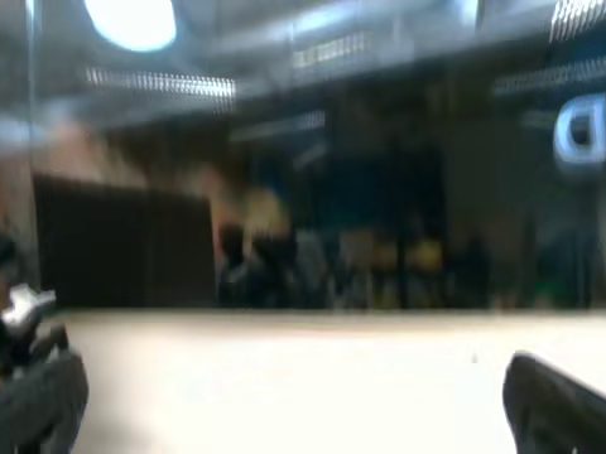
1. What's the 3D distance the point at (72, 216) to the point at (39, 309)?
66.6 centimetres
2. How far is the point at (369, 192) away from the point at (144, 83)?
108.4 centimetres
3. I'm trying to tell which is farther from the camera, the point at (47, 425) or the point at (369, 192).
The point at (369, 192)
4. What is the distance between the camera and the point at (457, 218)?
181.3 centimetres
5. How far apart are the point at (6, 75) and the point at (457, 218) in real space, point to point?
167.8 centimetres
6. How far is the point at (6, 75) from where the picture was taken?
100.3 centimetres
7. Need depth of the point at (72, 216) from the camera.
110.8 centimetres
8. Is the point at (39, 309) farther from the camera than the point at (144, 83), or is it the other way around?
The point at (144, 83)
